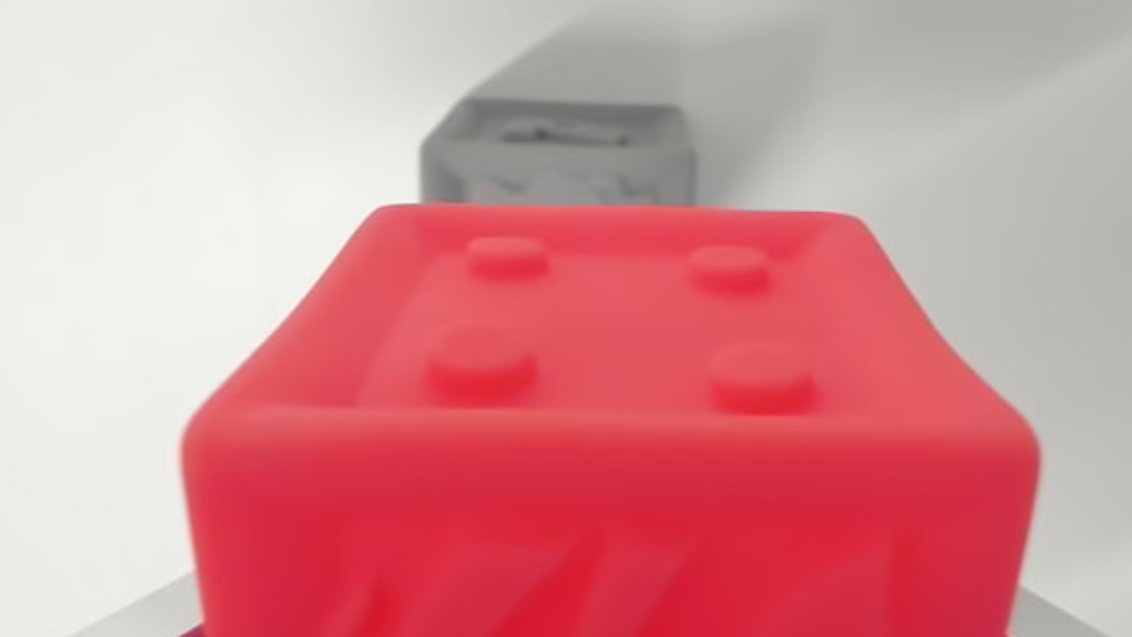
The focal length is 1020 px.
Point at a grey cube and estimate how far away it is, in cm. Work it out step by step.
Location: (498, 152)
Endpoints: (421, 149), (693, 153)
Size in the image = sqrt((693 - 421)^2 + (153 - 149)^2) = 272 px
Actual size: about 5.4 cm
Depth = focal length * actual size / size in the image = 1020 * 5.4 / 272 = 20.2 cm
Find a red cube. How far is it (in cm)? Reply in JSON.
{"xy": [560, 464], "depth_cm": 6.7}
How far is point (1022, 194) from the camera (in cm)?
25.6
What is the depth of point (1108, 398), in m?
0.272
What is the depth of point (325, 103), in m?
0.251
